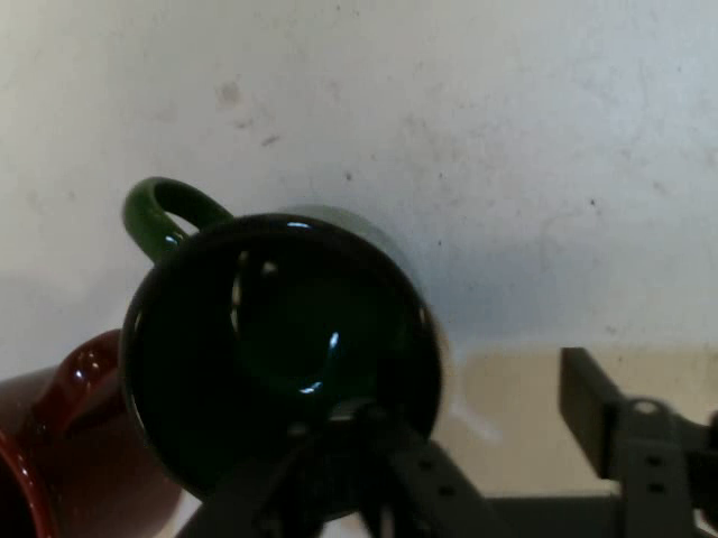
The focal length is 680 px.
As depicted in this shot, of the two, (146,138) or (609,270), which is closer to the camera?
(609,270)

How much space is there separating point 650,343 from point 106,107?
0.776ft

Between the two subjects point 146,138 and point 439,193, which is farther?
point 146,138

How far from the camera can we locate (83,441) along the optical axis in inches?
9.52

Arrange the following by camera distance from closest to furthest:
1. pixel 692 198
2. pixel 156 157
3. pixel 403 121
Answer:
1. pixel 692 198
2. pixel 403 121
3. pixel 156 157

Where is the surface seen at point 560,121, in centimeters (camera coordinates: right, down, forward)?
(7.0, -5.2, 23.8)

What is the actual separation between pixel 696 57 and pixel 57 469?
24.9 centimetres

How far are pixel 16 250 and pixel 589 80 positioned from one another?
25.5 cm

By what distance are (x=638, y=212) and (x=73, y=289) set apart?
0.24 meters

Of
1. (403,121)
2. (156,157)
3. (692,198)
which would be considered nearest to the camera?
(692,198)

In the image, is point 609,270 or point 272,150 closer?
point 609,270

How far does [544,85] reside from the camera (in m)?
0.24

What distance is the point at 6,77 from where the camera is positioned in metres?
0.31

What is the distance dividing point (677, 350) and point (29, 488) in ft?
0.71

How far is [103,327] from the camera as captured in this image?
303 mm

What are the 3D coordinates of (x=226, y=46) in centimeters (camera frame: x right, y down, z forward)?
(-5.4, -8.9, 27.4)

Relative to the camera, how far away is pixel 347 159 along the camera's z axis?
10.36 inches

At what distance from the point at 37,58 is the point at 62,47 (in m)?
0.01

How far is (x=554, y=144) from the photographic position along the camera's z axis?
24.0 cm

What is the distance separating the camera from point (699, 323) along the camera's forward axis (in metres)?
0.23

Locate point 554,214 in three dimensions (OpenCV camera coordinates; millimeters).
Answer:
(69, -19, 241)

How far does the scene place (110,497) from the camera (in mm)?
246

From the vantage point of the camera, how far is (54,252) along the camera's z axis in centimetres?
30.8
